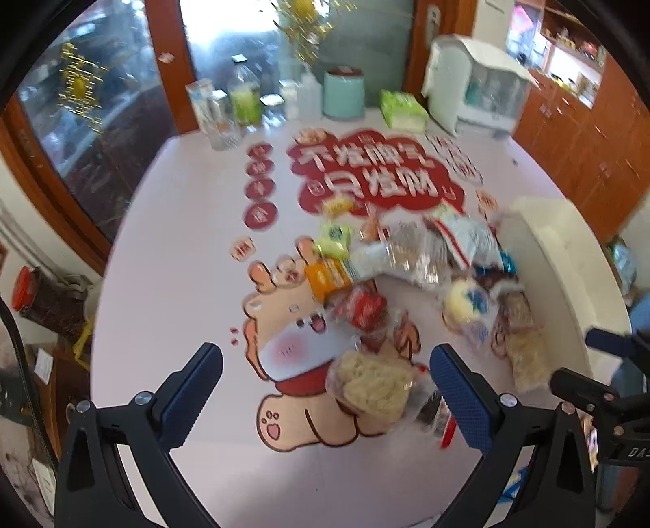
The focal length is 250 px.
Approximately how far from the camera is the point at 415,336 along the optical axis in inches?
11.16

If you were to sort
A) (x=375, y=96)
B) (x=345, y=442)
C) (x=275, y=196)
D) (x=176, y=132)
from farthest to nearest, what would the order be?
1. (x=375, y=96)
2. (x=176, y=132)
3. (x=275, y=196)
4. (x=345, y=442)

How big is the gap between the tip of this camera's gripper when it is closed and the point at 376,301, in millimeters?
153

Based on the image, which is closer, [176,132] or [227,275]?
[227,275]

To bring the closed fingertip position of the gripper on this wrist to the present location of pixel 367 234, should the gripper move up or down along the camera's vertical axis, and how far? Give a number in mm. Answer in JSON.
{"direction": "up", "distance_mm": 94}

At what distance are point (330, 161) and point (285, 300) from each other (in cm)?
29.7

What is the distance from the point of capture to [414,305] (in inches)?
11.97

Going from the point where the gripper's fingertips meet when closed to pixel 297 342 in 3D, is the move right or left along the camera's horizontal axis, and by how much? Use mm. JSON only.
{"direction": "left", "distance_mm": 30}

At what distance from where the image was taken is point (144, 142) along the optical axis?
1201 mm

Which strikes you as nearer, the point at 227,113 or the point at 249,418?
the point at 249,418

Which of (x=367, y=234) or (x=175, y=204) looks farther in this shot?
(x=175, y=204)

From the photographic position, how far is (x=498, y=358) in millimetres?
263

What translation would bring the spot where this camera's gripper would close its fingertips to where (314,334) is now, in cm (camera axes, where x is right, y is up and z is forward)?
(-1.0, -3.4, 15.6)

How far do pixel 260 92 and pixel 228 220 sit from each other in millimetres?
368

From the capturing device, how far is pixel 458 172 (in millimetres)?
452

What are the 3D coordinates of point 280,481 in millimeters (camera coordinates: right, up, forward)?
(-47, -222, 200)

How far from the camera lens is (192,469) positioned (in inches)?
7.72

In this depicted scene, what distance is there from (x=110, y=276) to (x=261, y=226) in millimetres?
296

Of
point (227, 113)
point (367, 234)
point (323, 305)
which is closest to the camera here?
point (323, 305)

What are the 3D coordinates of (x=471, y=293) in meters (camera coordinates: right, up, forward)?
(0.183, -0.023, 0.271)

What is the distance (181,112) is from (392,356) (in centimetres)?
74.0

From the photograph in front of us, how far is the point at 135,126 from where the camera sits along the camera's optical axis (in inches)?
45.17

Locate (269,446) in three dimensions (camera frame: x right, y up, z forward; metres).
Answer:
(-0.059, -0.185, 0.220)

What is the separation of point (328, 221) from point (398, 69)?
0.585m

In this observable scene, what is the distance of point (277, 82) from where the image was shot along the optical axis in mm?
494

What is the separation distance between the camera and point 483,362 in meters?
0.262

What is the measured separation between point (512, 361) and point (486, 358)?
4.1cm
